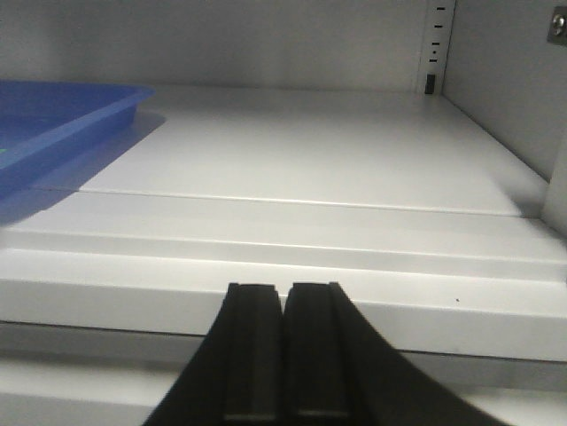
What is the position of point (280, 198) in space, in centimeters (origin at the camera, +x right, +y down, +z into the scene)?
(-0.2, -0.1, 24.2)

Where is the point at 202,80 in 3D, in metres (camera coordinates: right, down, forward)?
(-0.108, -0.156, 0.577)

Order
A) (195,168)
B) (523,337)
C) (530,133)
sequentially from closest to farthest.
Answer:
1. (523,337)
2. (195,168)
3. (530,133)

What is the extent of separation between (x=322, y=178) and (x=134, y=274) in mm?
129

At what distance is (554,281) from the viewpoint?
0.601ft

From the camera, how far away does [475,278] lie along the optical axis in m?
0.19

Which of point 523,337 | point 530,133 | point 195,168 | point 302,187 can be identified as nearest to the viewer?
point 523,337

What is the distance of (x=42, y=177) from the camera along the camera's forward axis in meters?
0.26

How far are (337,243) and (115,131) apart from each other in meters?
0.23

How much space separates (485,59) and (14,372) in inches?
16.47

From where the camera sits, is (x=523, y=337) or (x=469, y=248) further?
(x=469, y=248)

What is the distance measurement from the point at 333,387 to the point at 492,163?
10.67 inches

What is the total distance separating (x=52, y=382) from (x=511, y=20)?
391mm

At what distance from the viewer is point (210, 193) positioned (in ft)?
0.81

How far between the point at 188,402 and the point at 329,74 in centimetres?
53.0

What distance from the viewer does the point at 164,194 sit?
0.24 metres

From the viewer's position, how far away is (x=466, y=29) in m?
0.46

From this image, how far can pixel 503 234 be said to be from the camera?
0.21 m

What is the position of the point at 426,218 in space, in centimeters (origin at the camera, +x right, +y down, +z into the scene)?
(7.2, 1.0, 22.3)

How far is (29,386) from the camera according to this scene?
0.21 meters

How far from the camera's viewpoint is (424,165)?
0.991ft

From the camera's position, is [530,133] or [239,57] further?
[239,57]

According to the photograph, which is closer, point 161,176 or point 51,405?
point 51,405
